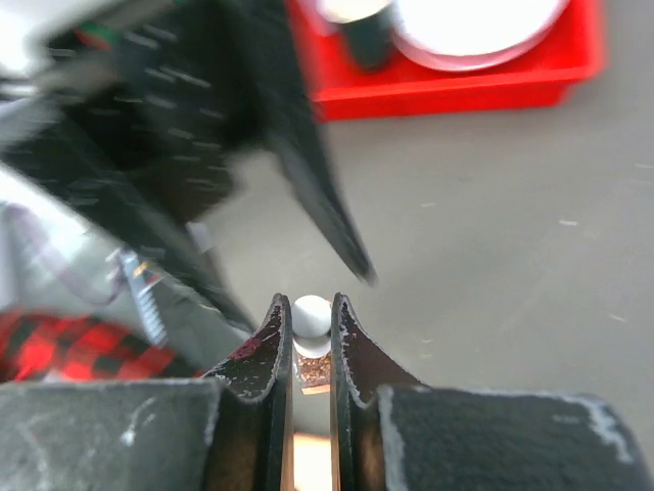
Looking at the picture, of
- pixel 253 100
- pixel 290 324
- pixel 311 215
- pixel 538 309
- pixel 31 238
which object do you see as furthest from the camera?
pixel 31 238

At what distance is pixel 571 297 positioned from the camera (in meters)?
0.435

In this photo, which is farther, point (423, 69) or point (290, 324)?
point (423, 69)

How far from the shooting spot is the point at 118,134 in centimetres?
13.4

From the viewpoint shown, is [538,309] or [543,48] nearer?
[538,309]

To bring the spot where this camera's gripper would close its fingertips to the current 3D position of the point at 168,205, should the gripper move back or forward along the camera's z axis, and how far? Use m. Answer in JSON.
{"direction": "forward", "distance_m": 0.022}

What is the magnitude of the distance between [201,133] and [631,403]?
0.470 m

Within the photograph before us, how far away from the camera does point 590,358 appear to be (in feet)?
1.360

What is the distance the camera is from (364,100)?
0.496m

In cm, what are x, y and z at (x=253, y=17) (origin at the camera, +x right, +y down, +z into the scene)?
(-2.2, -7.0, 12.1)

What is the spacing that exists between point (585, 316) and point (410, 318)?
0.186 metres

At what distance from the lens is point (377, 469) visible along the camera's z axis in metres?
0.030

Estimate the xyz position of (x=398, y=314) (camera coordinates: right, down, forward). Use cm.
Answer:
(8.5, 7.9, 48.1)

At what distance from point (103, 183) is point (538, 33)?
555 mm

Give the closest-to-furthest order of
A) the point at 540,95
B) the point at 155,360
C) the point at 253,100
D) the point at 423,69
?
the point at 253,100 → the point at 540,95 → the point at 155,360 → the point at 423,69

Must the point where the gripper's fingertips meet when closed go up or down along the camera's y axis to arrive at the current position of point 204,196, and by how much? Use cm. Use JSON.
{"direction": "up", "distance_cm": 4.4}

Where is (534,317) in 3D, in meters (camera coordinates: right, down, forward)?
(0.230, 0.076, 0.440)

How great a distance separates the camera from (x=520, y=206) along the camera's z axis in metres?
0.478

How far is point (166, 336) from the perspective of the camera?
21.73 inches

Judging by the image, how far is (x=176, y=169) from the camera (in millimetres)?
161

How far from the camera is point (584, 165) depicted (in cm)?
47.0

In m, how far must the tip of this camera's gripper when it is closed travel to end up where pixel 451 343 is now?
0.351

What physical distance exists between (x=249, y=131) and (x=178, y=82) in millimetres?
31

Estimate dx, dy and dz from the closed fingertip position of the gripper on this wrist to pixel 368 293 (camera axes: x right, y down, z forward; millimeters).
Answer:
(55, 35, 349)

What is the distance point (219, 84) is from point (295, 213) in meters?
0.416

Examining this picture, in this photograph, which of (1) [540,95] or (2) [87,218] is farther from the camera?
(1) [540,95]

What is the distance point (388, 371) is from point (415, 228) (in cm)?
43.8
